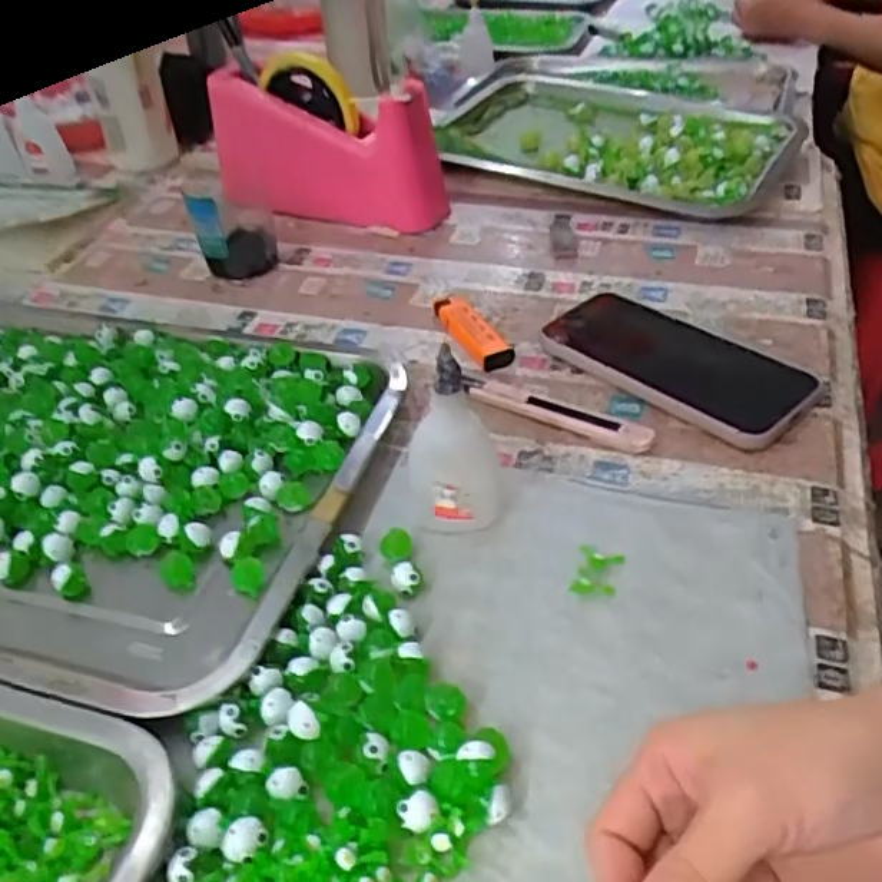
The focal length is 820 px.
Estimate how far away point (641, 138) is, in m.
0.717
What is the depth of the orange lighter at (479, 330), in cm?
53.7
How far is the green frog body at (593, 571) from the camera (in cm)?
38.2
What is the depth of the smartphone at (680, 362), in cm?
49.7
